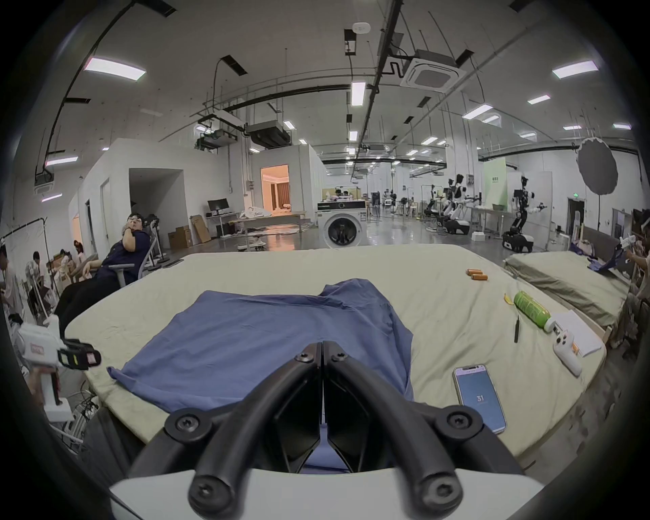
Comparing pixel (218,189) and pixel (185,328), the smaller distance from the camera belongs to pixel (185,328).
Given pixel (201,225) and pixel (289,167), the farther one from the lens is pixel (289,167).
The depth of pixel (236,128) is 4.86 meters.
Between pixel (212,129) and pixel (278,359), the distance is 7.17 meters.
